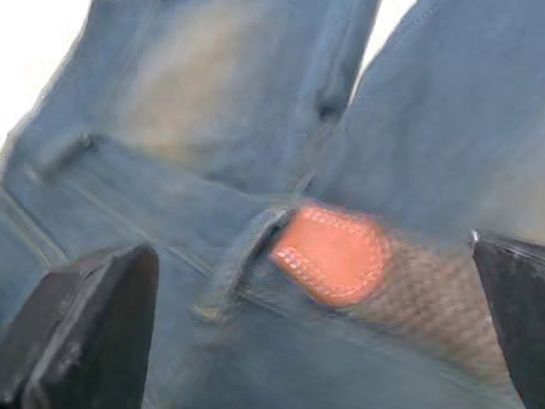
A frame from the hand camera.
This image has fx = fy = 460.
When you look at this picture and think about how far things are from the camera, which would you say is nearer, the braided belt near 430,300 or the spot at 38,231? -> braided belt near 430,300
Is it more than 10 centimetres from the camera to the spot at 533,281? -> nope
